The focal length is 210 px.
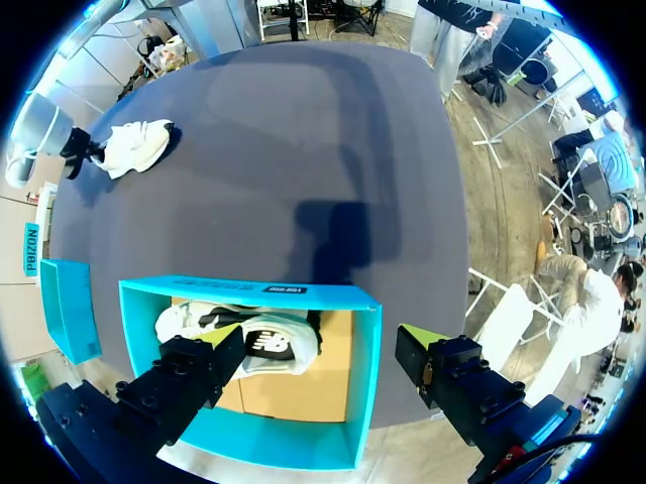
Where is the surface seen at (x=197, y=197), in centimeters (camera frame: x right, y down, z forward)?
(-24.4, -9.8, 36.0)

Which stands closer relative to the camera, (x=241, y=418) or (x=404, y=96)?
(x=241, y=418)

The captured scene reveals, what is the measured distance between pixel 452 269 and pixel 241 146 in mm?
475

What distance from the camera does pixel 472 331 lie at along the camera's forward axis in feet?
3.65

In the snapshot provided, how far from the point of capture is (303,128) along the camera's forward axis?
14.53 inches

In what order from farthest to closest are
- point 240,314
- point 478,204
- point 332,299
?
point 478,204 → point 240,314 → point 332,299

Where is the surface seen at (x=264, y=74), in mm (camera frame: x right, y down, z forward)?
(-138, -421, 379)

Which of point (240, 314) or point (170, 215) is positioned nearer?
point (240, 314)

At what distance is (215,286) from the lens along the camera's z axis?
0.889 feet

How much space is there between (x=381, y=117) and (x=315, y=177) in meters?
0.20

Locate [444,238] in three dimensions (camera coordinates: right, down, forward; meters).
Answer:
(0.233, -0.016, 0.358)

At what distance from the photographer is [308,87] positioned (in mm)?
376

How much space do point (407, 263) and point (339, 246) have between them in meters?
0.12

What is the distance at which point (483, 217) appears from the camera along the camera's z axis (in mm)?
1150

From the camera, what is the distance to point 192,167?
0.36 m

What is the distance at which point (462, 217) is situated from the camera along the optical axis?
1.183 feet

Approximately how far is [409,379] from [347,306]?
284 mm

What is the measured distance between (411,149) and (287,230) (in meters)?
0.29

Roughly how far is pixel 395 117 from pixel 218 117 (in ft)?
1.27

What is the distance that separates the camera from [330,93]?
37.5cm

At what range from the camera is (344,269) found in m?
0.35

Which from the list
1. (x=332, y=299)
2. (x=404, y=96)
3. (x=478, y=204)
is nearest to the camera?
(x=332, y=299)

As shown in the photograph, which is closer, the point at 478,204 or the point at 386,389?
the point at 386,389
